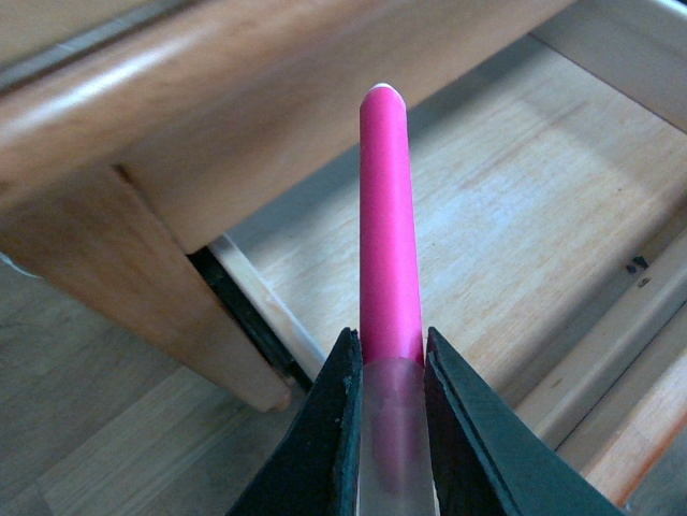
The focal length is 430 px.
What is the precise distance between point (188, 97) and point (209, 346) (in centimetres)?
17.0

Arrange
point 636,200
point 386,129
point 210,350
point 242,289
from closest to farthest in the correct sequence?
point 386,129 → point 242,289 → point 210,350 → point 636,200

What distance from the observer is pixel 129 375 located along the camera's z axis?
0.587 metres

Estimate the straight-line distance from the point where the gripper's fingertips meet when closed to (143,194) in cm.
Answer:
8.5

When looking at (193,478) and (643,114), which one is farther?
(193,478)

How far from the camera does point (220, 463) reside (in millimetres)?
533

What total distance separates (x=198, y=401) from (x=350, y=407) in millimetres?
556

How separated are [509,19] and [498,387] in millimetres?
198

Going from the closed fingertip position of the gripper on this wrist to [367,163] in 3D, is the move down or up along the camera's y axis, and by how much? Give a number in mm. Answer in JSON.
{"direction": "up", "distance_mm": 49}

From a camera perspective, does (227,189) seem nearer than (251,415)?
Yes

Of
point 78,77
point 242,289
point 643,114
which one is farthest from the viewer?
point 643,114

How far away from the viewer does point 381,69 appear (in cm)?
16.3

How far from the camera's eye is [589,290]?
282mm

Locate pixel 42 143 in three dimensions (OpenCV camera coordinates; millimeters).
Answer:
(-60, -24, 84)

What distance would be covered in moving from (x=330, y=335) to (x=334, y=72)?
0.538ft

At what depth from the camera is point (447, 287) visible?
0.929ft

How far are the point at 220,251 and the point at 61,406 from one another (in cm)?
51.6

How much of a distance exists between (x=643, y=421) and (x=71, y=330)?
689 mm

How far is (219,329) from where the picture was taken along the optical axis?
0.232m

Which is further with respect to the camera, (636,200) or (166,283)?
(636,200)

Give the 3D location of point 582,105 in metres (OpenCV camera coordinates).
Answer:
(0.200, -0.132, 0.355)

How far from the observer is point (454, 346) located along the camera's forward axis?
0.266m

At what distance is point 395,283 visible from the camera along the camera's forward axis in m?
0.108

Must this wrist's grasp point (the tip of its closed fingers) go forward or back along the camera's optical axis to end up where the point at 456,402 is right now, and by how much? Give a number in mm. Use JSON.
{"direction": "back", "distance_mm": 28}

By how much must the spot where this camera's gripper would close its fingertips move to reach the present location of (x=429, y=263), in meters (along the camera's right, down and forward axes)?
(0.048, -0.018, 0.189)

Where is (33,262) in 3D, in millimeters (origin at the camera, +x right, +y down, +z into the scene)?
(-87, 0, 119)

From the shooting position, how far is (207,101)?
0.101m
